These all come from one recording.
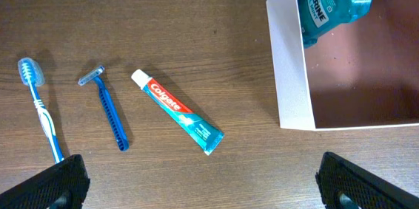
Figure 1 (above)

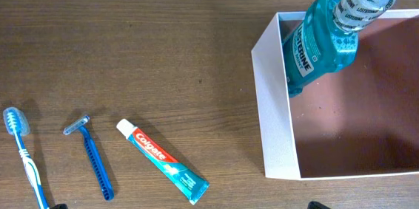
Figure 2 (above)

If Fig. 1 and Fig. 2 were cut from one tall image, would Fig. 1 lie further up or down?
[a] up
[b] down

[b] down

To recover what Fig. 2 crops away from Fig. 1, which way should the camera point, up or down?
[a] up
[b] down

[b] down

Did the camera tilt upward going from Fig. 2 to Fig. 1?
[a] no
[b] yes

[a] no

